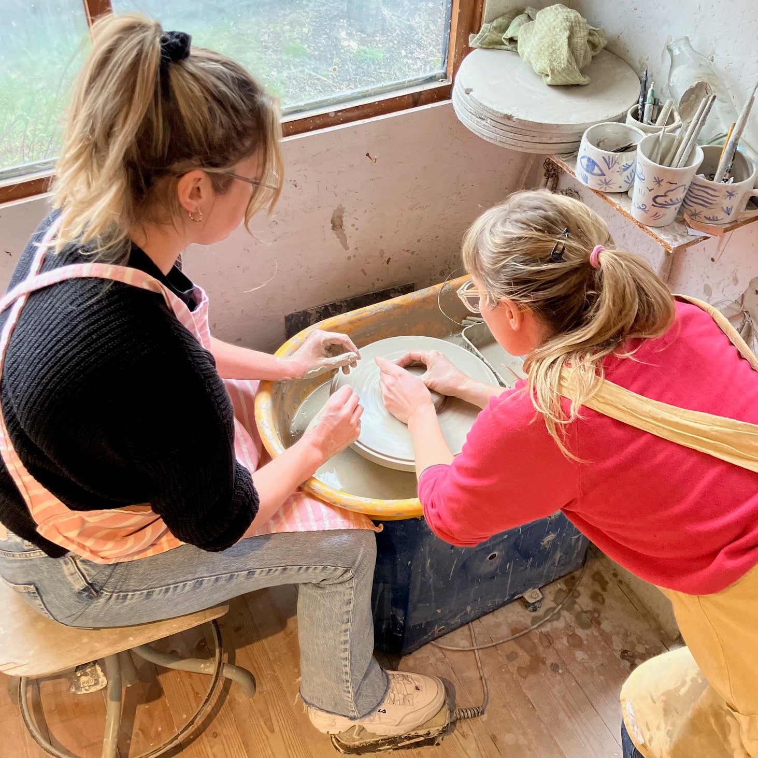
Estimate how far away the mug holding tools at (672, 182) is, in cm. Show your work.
Edges: (659, 134), (634, 218)
Real size across the line of sight ≈ 15.8 cm
Size in pixels = √((659 - 634)² + (218 - 134)²) = 88 px
Focal length ≈ 680 px
Distance = focal length × real size / size in pixels = 680 × 15.8 / 88 = 122.1 cm
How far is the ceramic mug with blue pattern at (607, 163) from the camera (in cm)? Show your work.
Edges: (617, 122), (600, 191)
Real size across the line of sight ≈ 14.0 cm
Size in pixels = √((617 - 600)² + (191 - 122)²) = 71 px
Distance = focal length × real size / size in pixels = 680 × 14.0 / 71 = 134.1 cm
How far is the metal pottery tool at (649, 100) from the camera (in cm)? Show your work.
Edges: (652, 82), (648, 124)
Real size across the line of sight ≈ 8.7 cm
Size in pixels = √((652 - 648)² + (124 - 82)²) = 42 px
Distance = focal length × real size / size in pixels = 680 × 8.7 / 42 = 140.9 cm
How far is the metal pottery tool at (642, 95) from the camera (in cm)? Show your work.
Edges: (646, 68), (639, 121)
Real size across the line of sight ≈ 11.3 cm
Size in pixels = √((646 - 639)² + (121 - 68)²) = 53 px
Distance = focal length × real size / size in pixels = 680 × 11.3 / 53 = 145.0 cm
